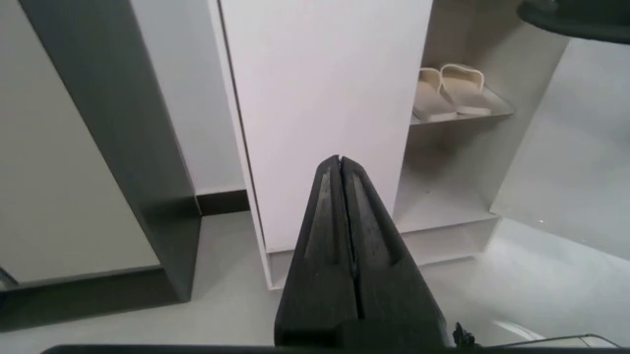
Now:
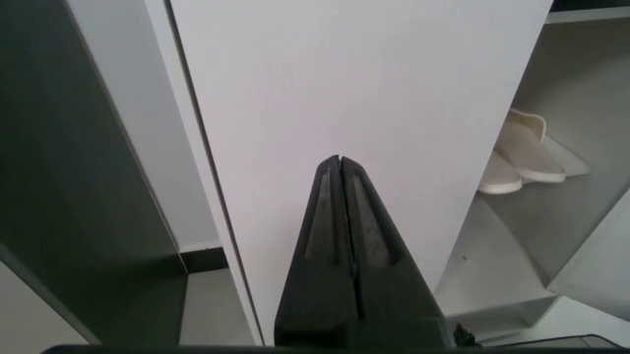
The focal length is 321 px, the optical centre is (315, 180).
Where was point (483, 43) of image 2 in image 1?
out of view
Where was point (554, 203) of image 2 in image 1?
[493, 141]
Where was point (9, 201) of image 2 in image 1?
[98, 104]
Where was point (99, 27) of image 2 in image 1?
[145, 0]
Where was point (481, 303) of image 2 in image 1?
[437, 222]
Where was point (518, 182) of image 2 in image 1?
[453, 113]
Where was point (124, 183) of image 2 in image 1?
[158, 123]
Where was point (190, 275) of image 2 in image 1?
[203, 217]
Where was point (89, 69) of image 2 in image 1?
[136, 31]
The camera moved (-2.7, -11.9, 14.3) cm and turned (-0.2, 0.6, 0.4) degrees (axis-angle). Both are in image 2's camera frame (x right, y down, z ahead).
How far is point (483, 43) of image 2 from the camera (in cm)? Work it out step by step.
Match in image 1: out of view, so can't triangulate
Depth ≈ 22.4 cm
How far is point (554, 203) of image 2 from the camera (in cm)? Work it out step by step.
Match in image 1: (493, 141)
Lens distortion: small
Corrected for the turn = (493, 141) rotated by (0.2, -0.6, -0.4) degrees = (488, 139)
Shift in x = 488 - 554 = -66 px
Pixels from centre = 488 - 315 = 173 px
Depth = (focal length × move right - pixels from centre × move ahead) / shift = (321 × (-2.7) - 173 × 14.3) / (-66) = (-866.7 - 2473.9) / (-66) = -3340.6 / (-66) = 50.6 cm
